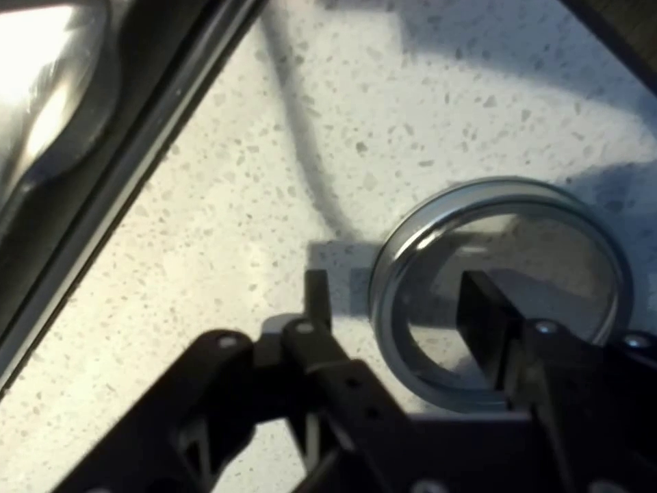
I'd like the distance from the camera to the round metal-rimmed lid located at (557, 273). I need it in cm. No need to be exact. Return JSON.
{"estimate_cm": 19}
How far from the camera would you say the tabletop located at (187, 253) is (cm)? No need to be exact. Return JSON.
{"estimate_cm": 18}
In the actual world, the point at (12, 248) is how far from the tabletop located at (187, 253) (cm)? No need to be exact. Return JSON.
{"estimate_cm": 6}
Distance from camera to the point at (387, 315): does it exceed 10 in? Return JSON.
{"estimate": false}
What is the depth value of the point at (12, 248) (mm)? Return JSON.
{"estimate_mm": 140}
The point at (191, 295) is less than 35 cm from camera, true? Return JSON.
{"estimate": true}
